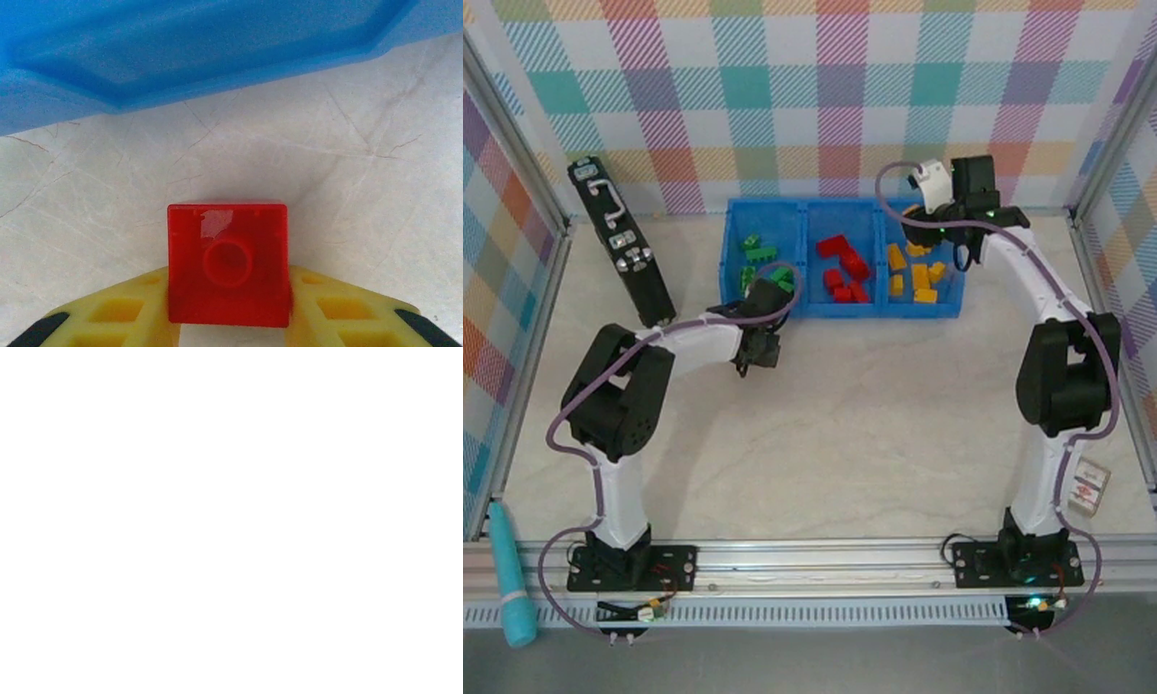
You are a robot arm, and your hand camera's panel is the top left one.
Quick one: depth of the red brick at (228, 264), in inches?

3in.

